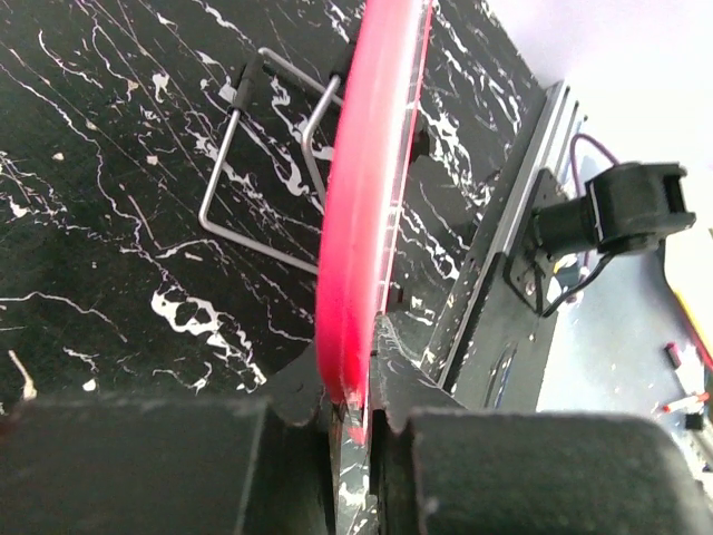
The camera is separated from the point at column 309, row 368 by 10 centimeters.
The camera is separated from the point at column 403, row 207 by 40 centimeters.
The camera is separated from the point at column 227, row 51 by 32 centimeters.
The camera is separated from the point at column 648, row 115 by 69 centimeters.
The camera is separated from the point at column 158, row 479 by 3 centimeters.
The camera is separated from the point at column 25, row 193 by 22 centimeters.
